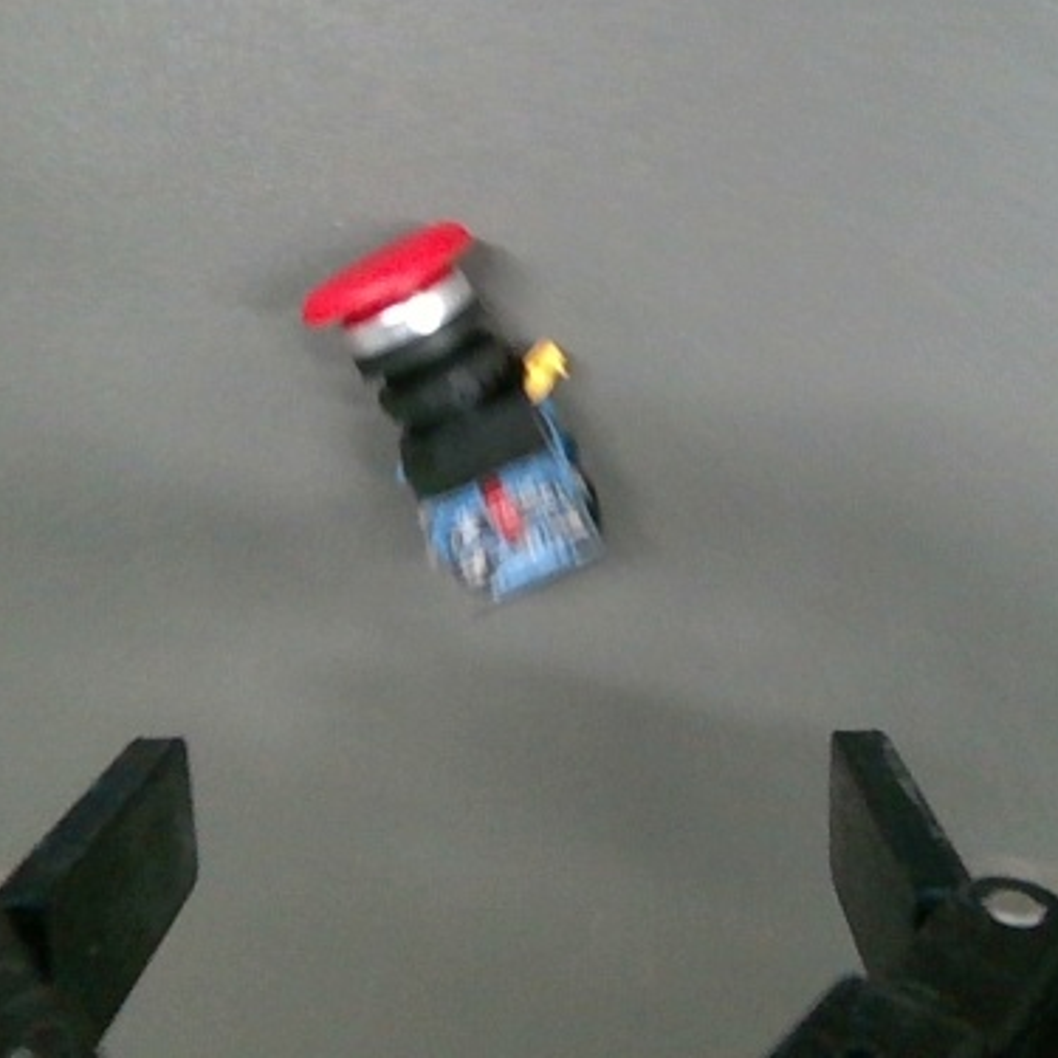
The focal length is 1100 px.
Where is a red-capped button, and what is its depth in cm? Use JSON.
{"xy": [416, 260], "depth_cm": 22.2}
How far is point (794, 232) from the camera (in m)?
0.251
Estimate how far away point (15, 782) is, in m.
0.276
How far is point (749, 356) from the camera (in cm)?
25.7
